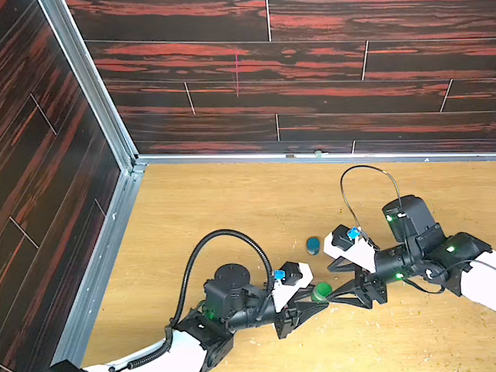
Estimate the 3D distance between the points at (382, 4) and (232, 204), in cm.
62.0
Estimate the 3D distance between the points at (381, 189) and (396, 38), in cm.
41.5
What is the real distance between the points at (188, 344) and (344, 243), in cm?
27.7
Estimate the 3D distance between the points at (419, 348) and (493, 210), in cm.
45.2
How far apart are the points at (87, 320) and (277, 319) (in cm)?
50.3
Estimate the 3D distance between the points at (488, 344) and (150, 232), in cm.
85.3
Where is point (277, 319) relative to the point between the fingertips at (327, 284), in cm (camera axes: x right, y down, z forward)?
-8.9, 5.5, -3.5
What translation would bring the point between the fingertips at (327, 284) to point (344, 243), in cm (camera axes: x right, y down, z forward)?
2.1, -8.6, -10.8
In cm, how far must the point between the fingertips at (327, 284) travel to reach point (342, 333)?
20.3
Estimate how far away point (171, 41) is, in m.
0.952
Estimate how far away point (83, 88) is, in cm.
102.3
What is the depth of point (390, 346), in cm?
88.1
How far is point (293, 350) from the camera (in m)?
0.884
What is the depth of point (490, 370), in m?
0.853
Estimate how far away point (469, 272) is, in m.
0.551
